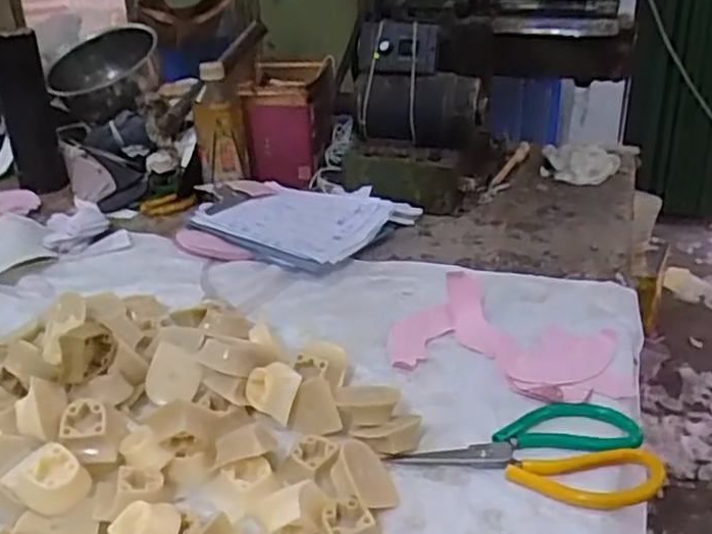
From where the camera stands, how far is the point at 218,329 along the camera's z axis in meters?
0.637

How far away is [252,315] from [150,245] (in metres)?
0.223

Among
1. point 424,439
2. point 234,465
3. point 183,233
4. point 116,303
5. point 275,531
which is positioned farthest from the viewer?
point 183,233

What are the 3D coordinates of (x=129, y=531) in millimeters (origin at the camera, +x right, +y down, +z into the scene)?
(-137, 159, 434)

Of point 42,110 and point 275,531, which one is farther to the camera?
point 42,110

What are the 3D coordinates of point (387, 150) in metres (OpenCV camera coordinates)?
(0.040, -0.150, 0.926)

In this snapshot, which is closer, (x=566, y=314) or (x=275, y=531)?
(x=275, y=531)

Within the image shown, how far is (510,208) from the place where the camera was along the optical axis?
3.060ft

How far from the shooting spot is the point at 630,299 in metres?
0.717

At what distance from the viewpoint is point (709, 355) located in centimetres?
184.6

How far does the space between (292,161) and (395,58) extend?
0.669ft

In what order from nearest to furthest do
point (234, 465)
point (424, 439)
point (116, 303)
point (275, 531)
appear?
point (275, 531) → point (234, 465) → point (424, 439) → point (116, 303)

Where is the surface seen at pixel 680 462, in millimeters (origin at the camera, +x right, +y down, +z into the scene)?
(667, 401, 1465)

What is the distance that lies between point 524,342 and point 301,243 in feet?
0.936

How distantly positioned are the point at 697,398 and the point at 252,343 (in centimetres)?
141.2

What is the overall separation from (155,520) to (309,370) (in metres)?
0.183

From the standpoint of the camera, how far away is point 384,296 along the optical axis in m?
0.739

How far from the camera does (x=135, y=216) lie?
0.946 metres

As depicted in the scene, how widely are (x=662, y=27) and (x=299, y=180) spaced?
81.46 inches

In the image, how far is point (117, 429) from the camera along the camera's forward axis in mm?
523

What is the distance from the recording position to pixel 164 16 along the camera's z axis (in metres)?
2.334

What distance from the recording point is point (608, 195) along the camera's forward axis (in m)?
0.955

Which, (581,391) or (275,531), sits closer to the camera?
(275,531)
